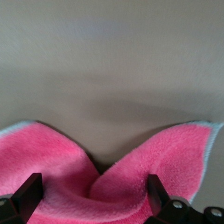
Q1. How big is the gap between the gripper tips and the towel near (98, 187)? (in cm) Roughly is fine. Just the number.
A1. 1

